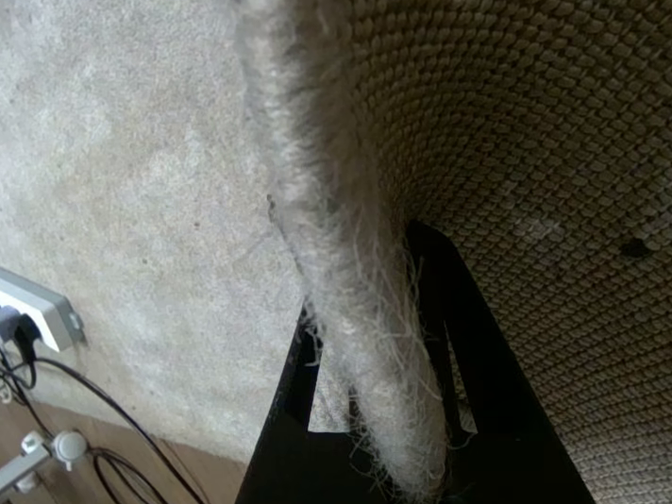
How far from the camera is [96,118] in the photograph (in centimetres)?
42.8

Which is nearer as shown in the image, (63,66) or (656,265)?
(656,265)

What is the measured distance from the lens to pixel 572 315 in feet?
0.637

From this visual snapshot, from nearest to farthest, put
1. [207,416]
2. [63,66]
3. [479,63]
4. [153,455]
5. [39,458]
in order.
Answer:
1. [479,63]
2. [63,66]
3. [207,416]
4. [153,455]
5. [39,458]

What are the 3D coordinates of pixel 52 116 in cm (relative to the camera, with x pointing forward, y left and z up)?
(46.9, 21.7, 10.3)

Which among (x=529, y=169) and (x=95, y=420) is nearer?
(x=529, y=169)

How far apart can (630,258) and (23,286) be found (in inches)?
26.17

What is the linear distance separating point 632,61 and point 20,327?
2.162 feet

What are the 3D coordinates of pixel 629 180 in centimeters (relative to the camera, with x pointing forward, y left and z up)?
(17.9, -8.5, 2.1)

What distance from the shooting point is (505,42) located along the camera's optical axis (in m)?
0.168

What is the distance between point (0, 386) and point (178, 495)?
0.475m

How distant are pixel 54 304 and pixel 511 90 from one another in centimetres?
58.8

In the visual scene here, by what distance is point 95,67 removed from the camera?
39.9 cm

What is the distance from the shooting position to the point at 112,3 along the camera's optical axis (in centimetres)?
35.5

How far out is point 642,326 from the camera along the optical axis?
191mm

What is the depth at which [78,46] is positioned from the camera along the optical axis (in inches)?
15.73

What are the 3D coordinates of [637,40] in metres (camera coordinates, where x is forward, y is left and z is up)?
(0.162, -0.079, 0.055)

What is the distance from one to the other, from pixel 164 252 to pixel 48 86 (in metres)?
0.147

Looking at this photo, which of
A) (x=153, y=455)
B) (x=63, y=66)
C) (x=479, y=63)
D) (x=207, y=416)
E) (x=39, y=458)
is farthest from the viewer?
(x=39, y=458)

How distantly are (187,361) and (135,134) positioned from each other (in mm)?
214

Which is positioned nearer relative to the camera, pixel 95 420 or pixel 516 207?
pixel 516 207

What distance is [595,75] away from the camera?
0.558 feet

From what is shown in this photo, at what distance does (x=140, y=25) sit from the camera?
1.144 ft
